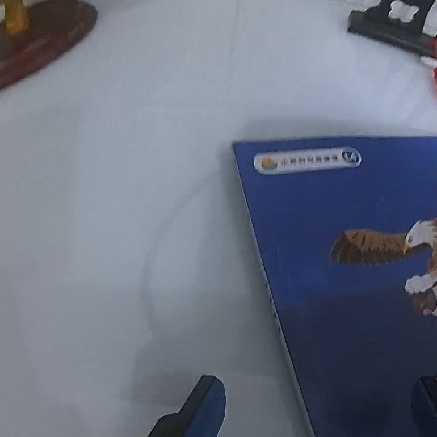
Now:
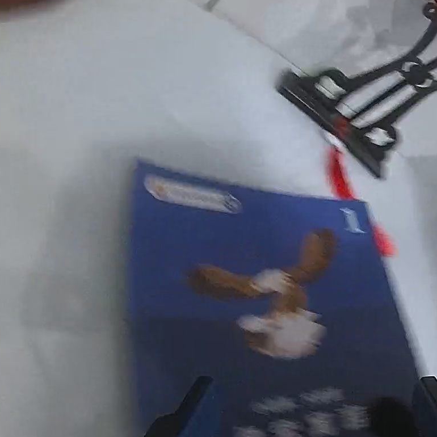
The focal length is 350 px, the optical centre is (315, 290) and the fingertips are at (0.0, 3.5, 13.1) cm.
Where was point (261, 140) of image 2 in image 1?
[359, 87]
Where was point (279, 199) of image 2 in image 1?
[399, 143]
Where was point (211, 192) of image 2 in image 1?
[324, 151]
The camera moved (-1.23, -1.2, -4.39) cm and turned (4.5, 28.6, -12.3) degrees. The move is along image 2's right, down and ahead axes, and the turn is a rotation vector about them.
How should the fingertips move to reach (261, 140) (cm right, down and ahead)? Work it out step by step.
In image 1: (359, 87)
Lens distortion: too large to triangulate
Depth ≈ 25.4 cm
Right of the camera ≈ -4.2 cm
Down from the camera ≈ -11.8 cm
Offset = (right, down, depth) - fingertips = (-4.2, -11.8, 25.4) - (0.0, 3.5, 13.1) = (-4.2, -15.3, 12.3) cm
Would closing now pinch that exact spot? no
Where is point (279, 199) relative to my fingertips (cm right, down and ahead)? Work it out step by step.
In image 1: (399, 143)
Lens distortion: too large to triangulate
Depth ≈ 21.8 cm
Right of the camera ≈ -2.3 cm
Down from the camera ≈ -5.9 cm
Offset = (right, down, depth) - fingertips = (-2.3, -5.9, 21.8) - (0.0, 3.5, 13.1) = (-2.3, -9.4, 8.7) cm
Would closing now pinch that exact spot? no
